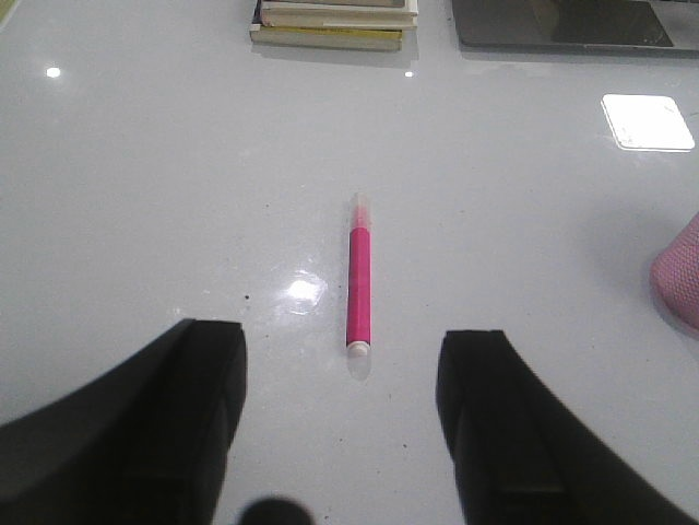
Which is farther away in this picture, the point at (595,60) or the point at (26,398)? -> the point at (595,60)
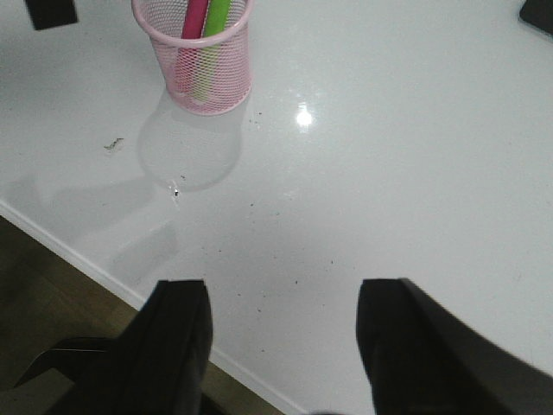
Which is farther away in this picture, the point at (81,321) or the point at (428,141)? -> the point at (81,321)
